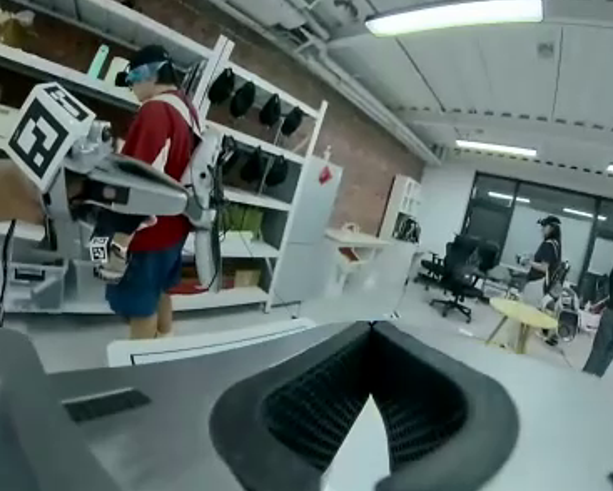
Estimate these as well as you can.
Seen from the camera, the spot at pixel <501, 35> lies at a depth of 1.24 m.
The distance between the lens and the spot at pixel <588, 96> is 1.24 m.
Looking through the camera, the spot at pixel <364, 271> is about 3.74 m away.
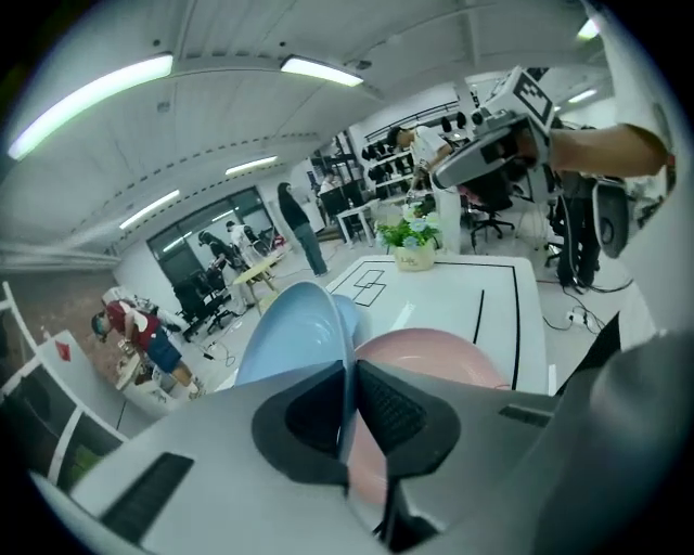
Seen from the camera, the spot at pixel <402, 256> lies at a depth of 0.48 m.
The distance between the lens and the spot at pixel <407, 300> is 0.40 m.
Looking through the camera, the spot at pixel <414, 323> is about 0.33 m away.
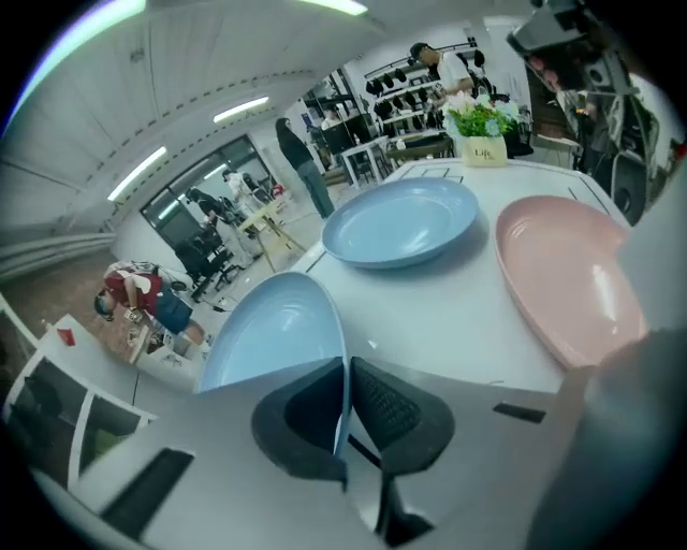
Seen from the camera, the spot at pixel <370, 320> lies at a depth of 0.18 m.
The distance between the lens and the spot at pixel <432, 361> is 0.13 m.
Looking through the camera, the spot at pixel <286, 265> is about 2.11 m away.
